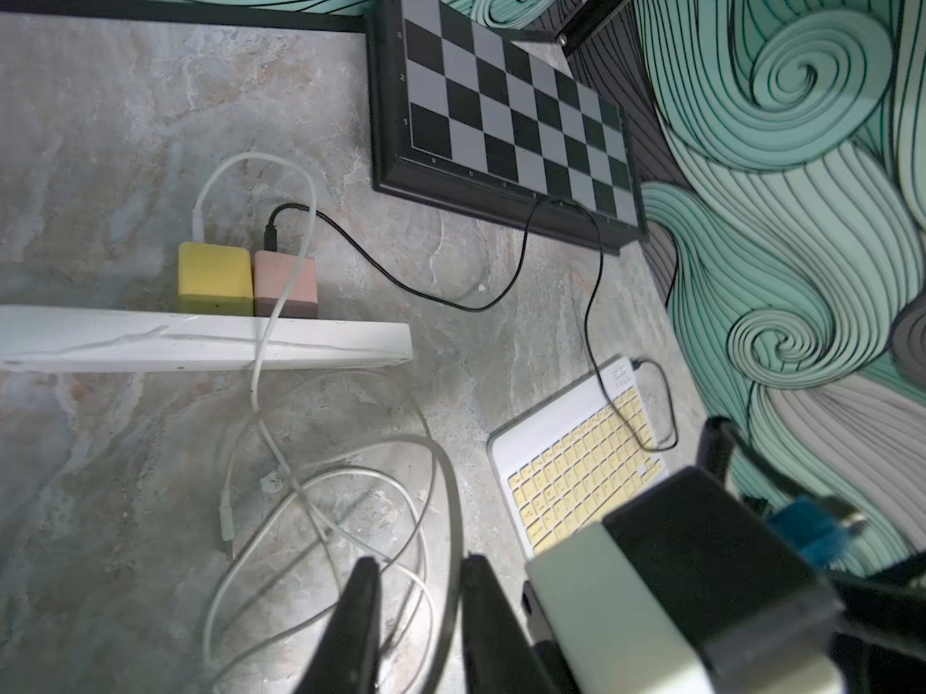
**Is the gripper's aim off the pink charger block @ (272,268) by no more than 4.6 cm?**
Nope

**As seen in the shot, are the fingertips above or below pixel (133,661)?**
Above

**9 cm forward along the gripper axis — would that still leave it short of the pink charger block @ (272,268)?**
Yep

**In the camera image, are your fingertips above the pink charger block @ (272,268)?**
Nope

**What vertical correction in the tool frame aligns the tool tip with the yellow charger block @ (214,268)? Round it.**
Up: 2 cm

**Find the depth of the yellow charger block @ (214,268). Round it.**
24 cm

